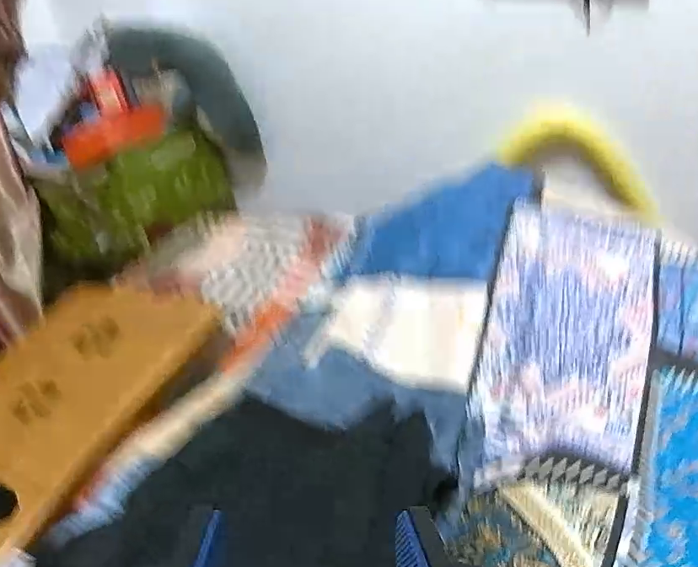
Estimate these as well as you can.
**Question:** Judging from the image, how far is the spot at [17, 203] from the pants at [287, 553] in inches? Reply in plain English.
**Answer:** 62.0 inches

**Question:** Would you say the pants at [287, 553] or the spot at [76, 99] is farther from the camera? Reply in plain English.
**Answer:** The spot at [76, 99] is farther.

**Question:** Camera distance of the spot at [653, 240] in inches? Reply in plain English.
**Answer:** The camera is 20.5 inches from the spot at [653, 240].

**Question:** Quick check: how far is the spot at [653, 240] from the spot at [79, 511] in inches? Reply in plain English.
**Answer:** Looks like 25.4 inches.

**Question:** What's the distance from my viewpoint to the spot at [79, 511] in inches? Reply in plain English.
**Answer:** That's 14.6 inches.

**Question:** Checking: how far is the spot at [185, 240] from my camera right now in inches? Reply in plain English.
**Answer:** Close to 39.7 inches.

